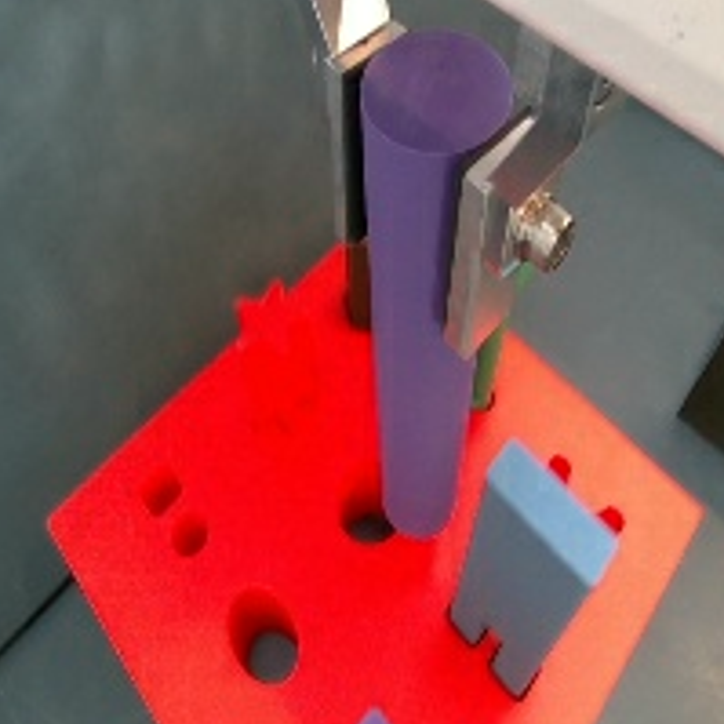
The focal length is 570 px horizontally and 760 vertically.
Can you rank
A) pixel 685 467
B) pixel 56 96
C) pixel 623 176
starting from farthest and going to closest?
pixel 623 176
pixel 685 467
pixel 56 96

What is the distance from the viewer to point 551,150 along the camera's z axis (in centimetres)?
10.8

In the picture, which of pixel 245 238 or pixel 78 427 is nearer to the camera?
pixel 78 427

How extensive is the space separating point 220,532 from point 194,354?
4.02 inches

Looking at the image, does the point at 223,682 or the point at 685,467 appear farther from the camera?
the point at 685,467

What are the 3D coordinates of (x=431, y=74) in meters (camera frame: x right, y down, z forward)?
(0.015, -0.048, 0.127)

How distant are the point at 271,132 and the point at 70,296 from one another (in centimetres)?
14.1

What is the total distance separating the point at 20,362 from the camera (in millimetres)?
297

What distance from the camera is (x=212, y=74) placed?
0.346 m

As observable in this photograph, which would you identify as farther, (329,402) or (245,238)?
(245,238)

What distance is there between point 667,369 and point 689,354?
0.065ft

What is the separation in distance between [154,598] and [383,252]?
0.186 meters

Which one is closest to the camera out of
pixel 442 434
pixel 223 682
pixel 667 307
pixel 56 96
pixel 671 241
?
pixel 442 434

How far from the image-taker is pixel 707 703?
278 mm

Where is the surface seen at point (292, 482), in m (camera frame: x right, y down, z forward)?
(-0.034, 0.045, 0.285)

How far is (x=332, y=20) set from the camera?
127 millimetres

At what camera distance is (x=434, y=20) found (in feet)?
1.415

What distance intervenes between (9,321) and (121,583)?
0.390ft

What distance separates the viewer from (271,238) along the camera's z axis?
0.370 m

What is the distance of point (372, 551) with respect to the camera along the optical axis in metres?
0.268

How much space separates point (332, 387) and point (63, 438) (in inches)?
5.75

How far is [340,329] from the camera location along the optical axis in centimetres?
32.9

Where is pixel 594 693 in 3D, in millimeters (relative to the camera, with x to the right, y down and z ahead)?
(100, 106, 237)
